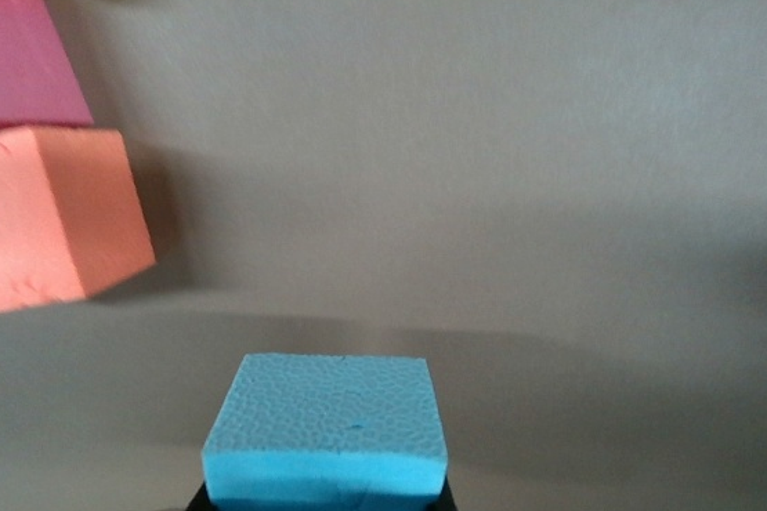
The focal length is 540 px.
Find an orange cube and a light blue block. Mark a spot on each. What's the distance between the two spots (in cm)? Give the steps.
Orange cube: at (32, 221), depth ≈ 18.5 cm
Light blue block: at (324, 452), depth ≈ 12.4 cm
Difference in the image plane ≈ 12.3 cm
Depth difference = 18.5 − 12.4 = 6.1 cm
Distance = √(difference in the image plane² + depth difference²) = √(12.3² + 6.1²) = 13.7 cm
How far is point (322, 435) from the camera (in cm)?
13.0
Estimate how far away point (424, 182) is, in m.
0.229
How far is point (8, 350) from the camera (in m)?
0.267
